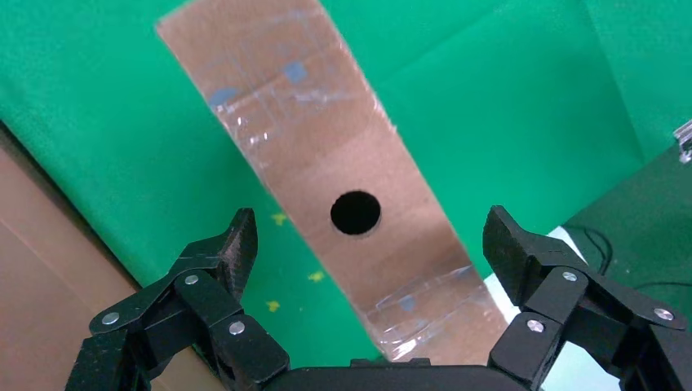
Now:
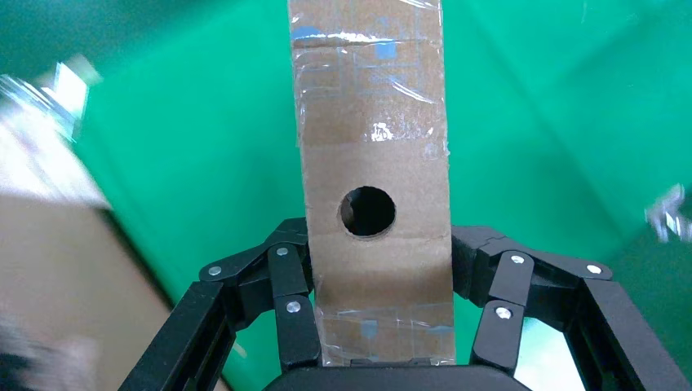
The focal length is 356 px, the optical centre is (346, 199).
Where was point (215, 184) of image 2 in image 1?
[119, 55]
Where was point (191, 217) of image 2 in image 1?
[89, 103]
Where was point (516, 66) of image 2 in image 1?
out of view
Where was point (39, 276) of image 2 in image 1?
out of view
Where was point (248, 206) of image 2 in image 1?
[170, 89]
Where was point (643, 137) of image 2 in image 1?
out of view
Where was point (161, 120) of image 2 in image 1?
out of view
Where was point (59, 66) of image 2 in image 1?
out of view
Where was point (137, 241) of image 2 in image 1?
[14, 135]
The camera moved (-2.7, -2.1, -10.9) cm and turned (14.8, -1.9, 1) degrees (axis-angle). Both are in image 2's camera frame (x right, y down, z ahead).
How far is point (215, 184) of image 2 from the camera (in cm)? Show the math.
Same point in image 1: (119, 55)
Lens distortion: small
Corrected for the turn = (119, 55) rotated by (-14.8, 1.9, -1) degrees = (147, 159)
Shift in x = 147 - 215 = -68 px
Pixels from centre = 147 - 346 = -199 px
Depth = (focal length * move right - pixels from centre * move ahead) / shift = (356 * (-2.7) - (-199) * (-10.9)) / (-68) = (-961.2 - 2169.1) / (-68) = -3130.3 / (-68) = 46.0 cm
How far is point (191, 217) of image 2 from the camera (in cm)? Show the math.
Same point in image 1: (89, 103)
Lens distortion: small
Corrected for the turn = (89, 103) rotated by (-14.8, 1.9, -1) degrees = (114, 202)
Shift in x = 114 - 191 = -77 px
Pixels from centre = 114 - 346 = -232 px
Depth = (focal length * move right - pixels from centre * move ahead) / shift = (356 * (-2.7) - (-232) * (-10.9)) / (-77) = (-961.2 - 2528.8) / (-77) = -3490 / (-77) = 45.3 cm
